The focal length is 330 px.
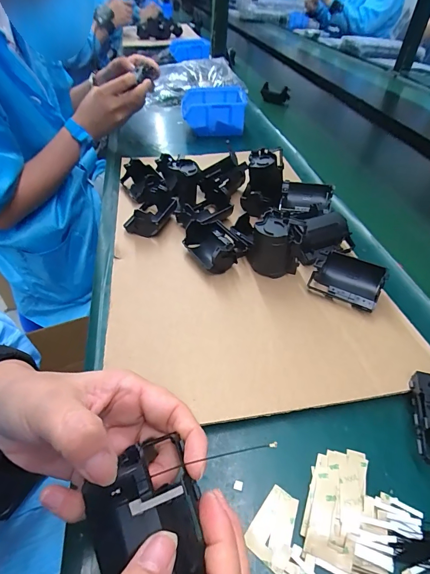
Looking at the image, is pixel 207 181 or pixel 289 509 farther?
pixel 207 181

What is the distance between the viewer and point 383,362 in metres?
0.292

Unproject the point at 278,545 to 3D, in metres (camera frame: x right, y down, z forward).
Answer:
(0.041, 0.165, 0.208)

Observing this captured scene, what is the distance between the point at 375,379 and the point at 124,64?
0.718m

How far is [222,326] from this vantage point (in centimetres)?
33.0

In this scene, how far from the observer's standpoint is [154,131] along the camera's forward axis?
2.966ft

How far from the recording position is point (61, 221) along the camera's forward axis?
67.0 centimetres

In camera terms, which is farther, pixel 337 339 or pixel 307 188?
pixel 307 188

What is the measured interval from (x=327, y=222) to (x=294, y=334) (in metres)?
0.155

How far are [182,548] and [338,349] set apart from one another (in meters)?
0.213

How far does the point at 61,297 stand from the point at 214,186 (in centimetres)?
52.8

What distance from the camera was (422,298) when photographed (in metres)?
0.356

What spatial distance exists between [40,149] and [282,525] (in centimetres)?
71.6

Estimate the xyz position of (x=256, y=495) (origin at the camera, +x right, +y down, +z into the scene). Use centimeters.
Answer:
(3.0, 14.6, 23.0)

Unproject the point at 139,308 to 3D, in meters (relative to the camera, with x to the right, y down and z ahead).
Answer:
(-0.081, 0.023, 0.353)

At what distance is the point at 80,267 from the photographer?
2.548ft

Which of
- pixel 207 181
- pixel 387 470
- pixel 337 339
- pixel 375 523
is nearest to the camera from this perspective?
pixel 375 523

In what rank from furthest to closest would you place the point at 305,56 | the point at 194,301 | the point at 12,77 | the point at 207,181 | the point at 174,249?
the point at 305,56, the point at 12,77, the point at 207,181, the point at 174,249, the point at 194,301

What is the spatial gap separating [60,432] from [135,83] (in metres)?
0.640

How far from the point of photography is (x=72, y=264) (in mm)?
764

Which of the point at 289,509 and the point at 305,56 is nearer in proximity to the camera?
the point at 289,509

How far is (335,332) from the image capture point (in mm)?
326

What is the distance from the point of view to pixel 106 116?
609mm
